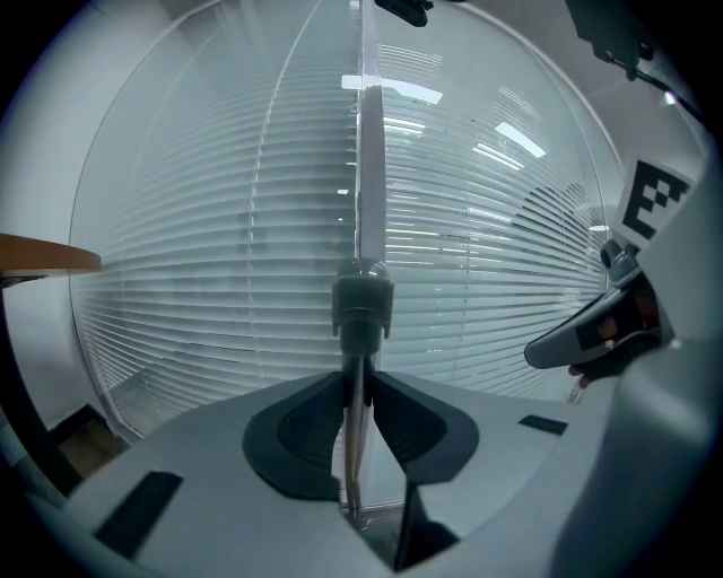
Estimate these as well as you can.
Of the surface at (467, 399) and the surface at (353, 226), which is a longer way from the camera? Answer: surface at (353, 226)
How far would I have to move to get from the surface at (486, 273) to the surface at (395, 266) in a straight line, in inches? Round it. Leave out the unit. Answer: 7
Checking: how far is the surface at (263, 158) from my camera right now, in inches? Round it. Leave out the unit. Answer: 8
Where along the depth axis is the surface at (496, 320), counting from the camera, in inches? Round it. Leave out the unit. Answer: 11
